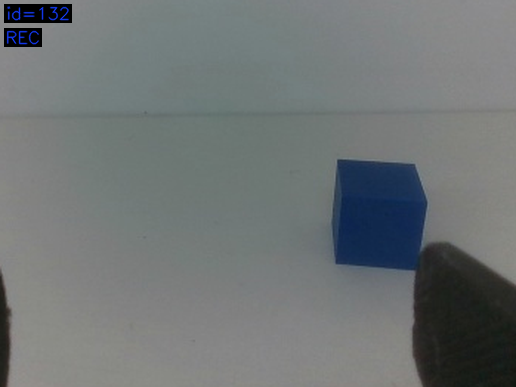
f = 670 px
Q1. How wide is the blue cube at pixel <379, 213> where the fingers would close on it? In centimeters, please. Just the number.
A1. 5.4

